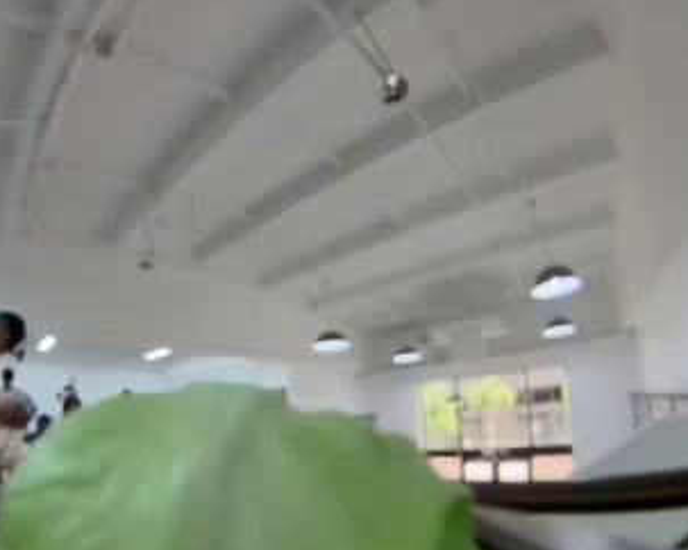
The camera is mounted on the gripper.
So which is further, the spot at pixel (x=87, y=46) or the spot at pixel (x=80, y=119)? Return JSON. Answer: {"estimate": "spot at pixel (x=80, y=119)"}
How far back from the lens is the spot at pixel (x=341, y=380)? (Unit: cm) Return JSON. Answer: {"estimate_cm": 727}
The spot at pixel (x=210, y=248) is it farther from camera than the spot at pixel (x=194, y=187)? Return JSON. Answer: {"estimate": true}
